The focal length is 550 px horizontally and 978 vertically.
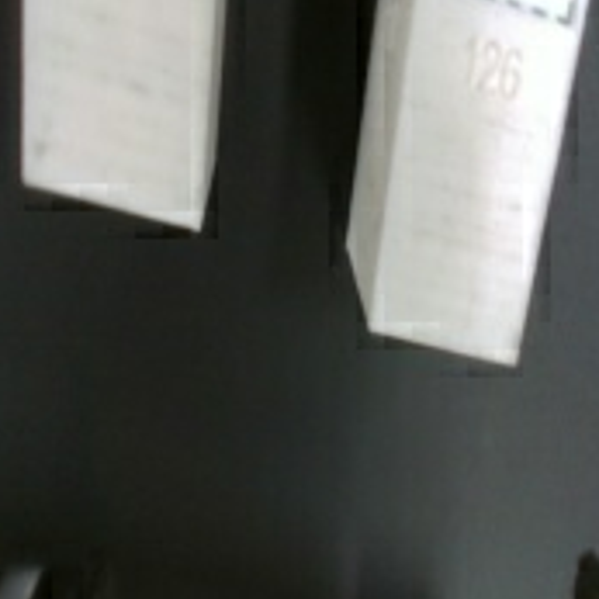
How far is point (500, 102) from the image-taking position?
0.323ft

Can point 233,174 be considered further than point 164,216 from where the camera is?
Yes

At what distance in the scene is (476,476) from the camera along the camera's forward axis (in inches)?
5.93

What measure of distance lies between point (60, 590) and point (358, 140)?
0.275 ft

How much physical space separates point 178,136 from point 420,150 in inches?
1.70

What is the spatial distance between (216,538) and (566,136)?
10.6 centimetres

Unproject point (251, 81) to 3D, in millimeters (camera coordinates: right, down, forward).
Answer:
(-11, -28, 125)

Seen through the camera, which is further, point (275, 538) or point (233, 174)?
point (275, 538)

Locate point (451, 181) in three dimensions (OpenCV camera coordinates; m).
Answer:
(0.028, -0.012, 0.101)

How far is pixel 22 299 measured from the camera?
0.130 metres

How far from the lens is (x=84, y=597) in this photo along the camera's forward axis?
0.074 meters

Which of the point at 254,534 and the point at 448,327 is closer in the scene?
the point at 448,327

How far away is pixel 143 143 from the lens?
9.5 cm

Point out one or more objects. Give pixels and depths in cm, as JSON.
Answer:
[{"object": "tabletop", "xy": [264, 517], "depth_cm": 14.8}]

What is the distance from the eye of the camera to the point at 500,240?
104 mm

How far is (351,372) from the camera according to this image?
0.463 ft

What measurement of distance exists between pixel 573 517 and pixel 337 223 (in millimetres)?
86

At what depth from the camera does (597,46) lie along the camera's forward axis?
0.422 feet
